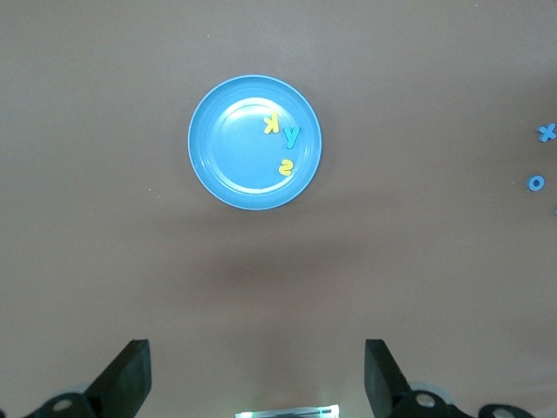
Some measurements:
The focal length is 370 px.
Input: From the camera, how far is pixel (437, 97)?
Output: 554 mm from the camera.
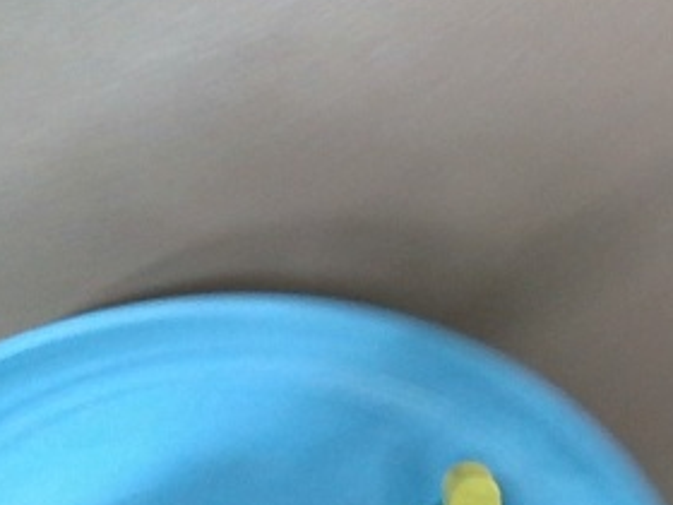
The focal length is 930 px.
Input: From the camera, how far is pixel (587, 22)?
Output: 194 mm from the camera.
